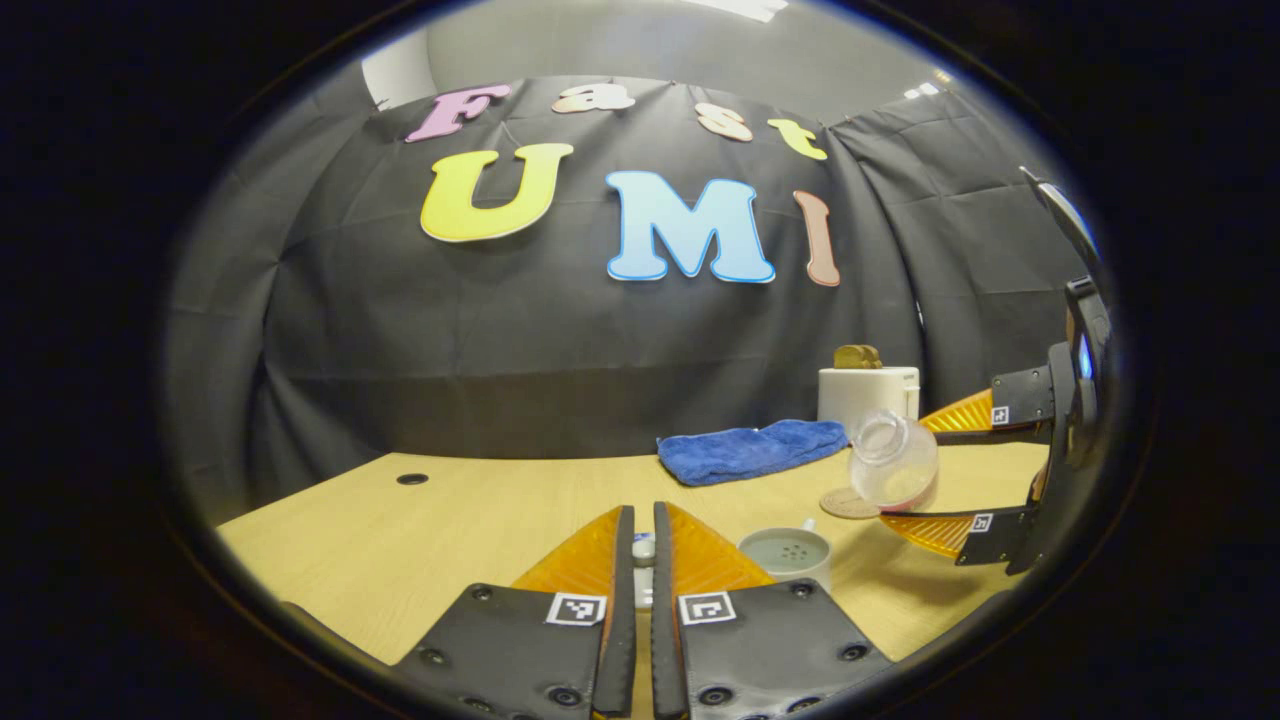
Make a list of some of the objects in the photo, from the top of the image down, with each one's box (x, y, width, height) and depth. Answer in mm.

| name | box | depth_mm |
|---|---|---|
| colorful letter | [421, 143, 152, 99] | 520 |
| colorful letter | [605, 171, 171, 112] | 610 |
| colorful letter | [793, 191, 47, 96] | 703 |
| white mug | [817, 367, 103, 71] | 578 |
| blue towel | [658, 420, 190, 66] | 526 |
| round brown coaster | [820, 488, 60, 31] | 302 |
| white mug | [738, 518, 93, 76] | 171 |

